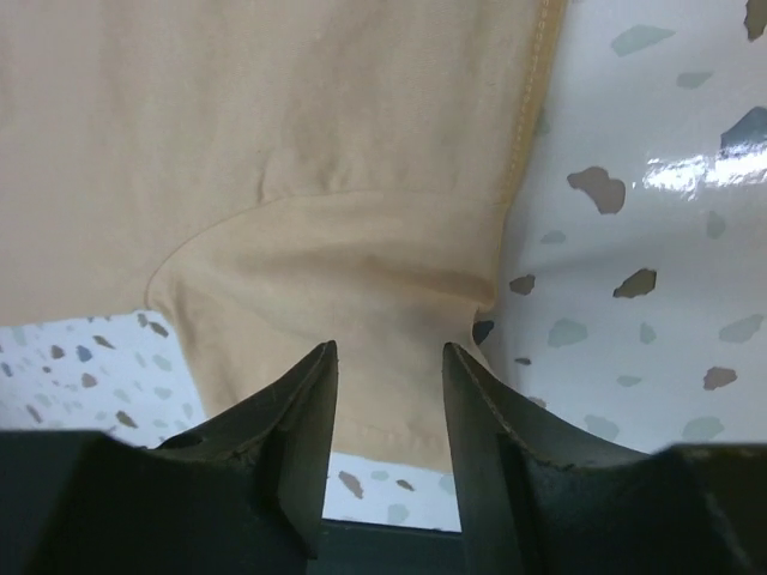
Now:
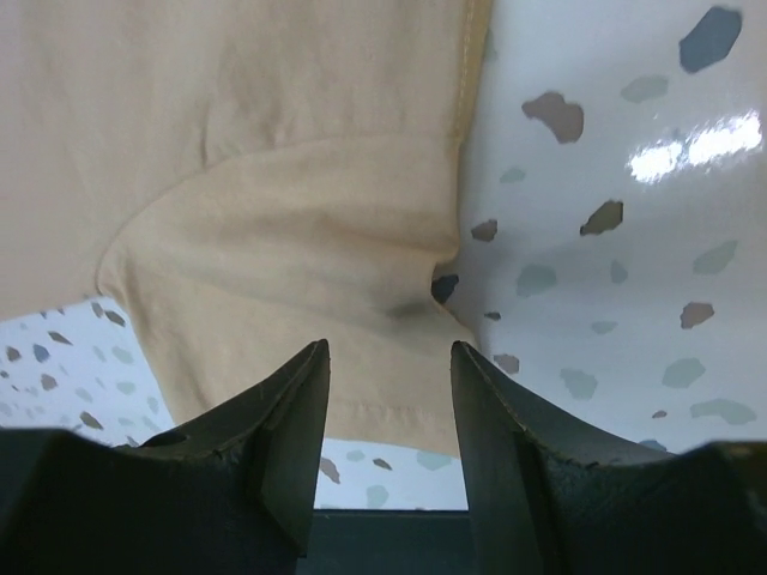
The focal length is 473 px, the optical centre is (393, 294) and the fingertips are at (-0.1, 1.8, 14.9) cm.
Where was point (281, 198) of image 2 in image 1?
[330, 239]
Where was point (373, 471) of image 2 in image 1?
[396, 490]
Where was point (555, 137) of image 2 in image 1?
[597, 207]
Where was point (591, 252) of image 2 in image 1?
[622, 313]
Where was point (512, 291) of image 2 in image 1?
[543, 341]
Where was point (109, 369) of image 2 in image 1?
[148, 374]
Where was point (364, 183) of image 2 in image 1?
[411, 234]
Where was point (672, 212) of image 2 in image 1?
[703, 284]
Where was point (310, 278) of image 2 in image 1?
[352, 312]
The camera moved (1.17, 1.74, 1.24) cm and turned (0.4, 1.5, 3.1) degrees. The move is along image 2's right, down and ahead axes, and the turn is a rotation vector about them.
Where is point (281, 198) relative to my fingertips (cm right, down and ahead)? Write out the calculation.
Same point in image 1: (330, 239)
Lens distortion: small
Corrected for the turn = (330, 239) rotated by (-0.4, -1.5, -3.1) degrees = (315, 246)
Shift in y = 246 − 198 = 48 px
Pixels from centre = 246 − 294 = -48 px
Depth = (focal length × move down − pixels from centre × move ahead) / shift = (473 × 1.74 − (-48) × 1.24) / 48 = (823.02 − (-59.52)) / 48 = 882.54 / 48 = 18.4 cm
Right of the camera = (x − centre x) × depth / focal length = (281 − 393) × 18.4 / 473 = -4.4 cm
Down from the camera = (y − centre y) × depth / focal length = (198 − 294) × 18.4 / 473 = -3.7 cm
Offset = (right, down, depth) − fingertips = (-4.4, -3.7, 18.4) − (-0.1, 1.8, 14.9) = (-4.3, -5.5, 3.5) cm
Would the fingertips close on that exact spot? no
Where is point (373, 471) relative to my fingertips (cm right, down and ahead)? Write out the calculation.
Same point in image 1: (396, 490)
Lens distortion: small
Corrected for the turn = (396, 490) rotated by (-0.4, -1.5, -3.1) degrees = (394, 494)
Shift in y = 494 − 471 = 23 px
Pixels from centre = 494 − 294 = 200 px
Depth = (focal length × move down − pixels from centre × move ahead) / shift = (473 × 1.74 − 200 × 1.24) / 23 = (823.02 − 248) / 23 = 575.02 / 23 = 25.0 cm
Right of the camera = (x − centre x) × depth / focal length = (373 − 393) × 25.0 / 473 = -1.1 cm
Down from the camera = (y − centre y) × depth / focal length = (471 − 294) × 25.0 / 473 = 9.4 cm
Offset = (right, down, depth) − fingertips = (-1.1, 9.4, 25.0) − (-0.1, 1.8, 14.9) = (-1.0, 7.6, 10.1) cm
Would the fingertips close on that exact spot? no
